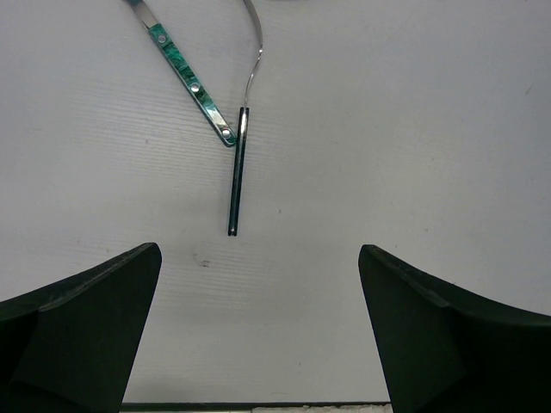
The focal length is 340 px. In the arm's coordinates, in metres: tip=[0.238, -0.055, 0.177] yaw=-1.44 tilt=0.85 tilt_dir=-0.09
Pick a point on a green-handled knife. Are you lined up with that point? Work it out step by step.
Green-handled knife: pixel (190, 82)
Spot straight below the gripper: (223, 219)
Offset right in the picture ≈ -0.028 m
Offset up in the picture ≈ 0.119 m
Picture right, in the arm's axes = (cos(yaw), sin(yaw)) = (cos(-1.44), sin(-1.44)) = (0.130, -0.991)
Picture up, in the arm's axes = (-sin(yaw), cos(yaw)) = (0.991, 0.130)
Move = offset right × picture right + offset up × picture up = -0.028 × (0.130, -0.991) + 0.119 × (0.991, 0.130) = (0.114, 0.043) m
Target = tip + move = (0.238, -0.055) + (0.114, 0.043) = (0.352, -0.012) m
Length of the move = √(0.114² + 0.043²) = 0.122 m
Lined up (within 0.02 m)? 0.122 ≥ 0.02, so no
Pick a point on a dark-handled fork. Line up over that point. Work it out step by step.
Dark-handled fork: pixel (237, 184)
Spot straight below the gripper: (223, 219)
Offset right in the picture ≈ 0.011 m
Offset up in the picture ≈ 0.032 m
Picture right, in the arm's axes = (cos(yaw), sin(yaw)) = (cos(-1.44), sin(-1.44)) = (0.130, -0.991)
Picture up, in the arm's axes = (-sin(yaw), cos(yaw)) = (0.991, 0.130)
Move = offset right × picture right + offset up × picture up = 0.011 × (0.130, -0.991) + 0.032 × (0.991, 0.130) = (0.033, -0.007) m
Target = tip + move = (0.238, -0.055) + (0.033, -0.007) = (0.271, -0.062) m
Length of the move = √(0.033² + (-0.007)²) = 0.034 m
Lined up to begin with (within 0.02 m)? 0.034 ≥ 0.02, so no
